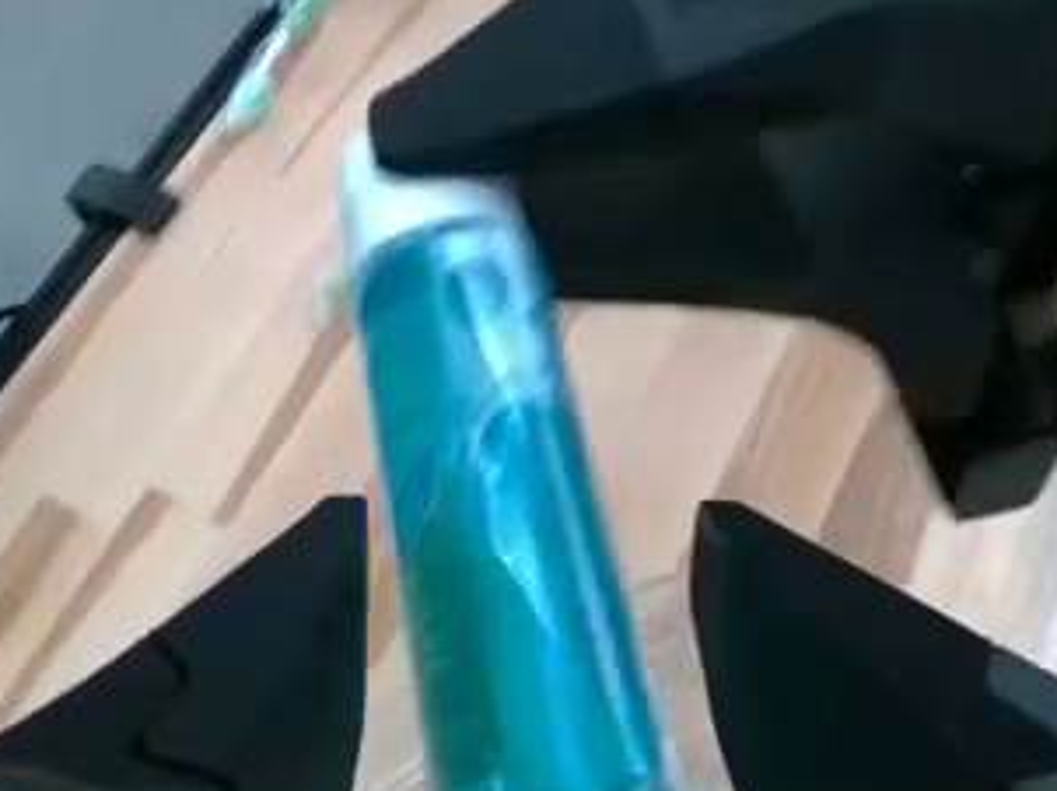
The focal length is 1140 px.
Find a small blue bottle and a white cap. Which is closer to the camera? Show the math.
Small blue bottle: pixel (551, 761), depth ≈ 9.6 cm
White cap: pixel (390, 204), depth ≈ 13.5 cm
Comparison: 9.6 < 13.5
Answer: small blue bottle
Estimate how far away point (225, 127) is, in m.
0.600
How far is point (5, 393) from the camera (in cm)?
54.3
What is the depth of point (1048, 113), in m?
0.113
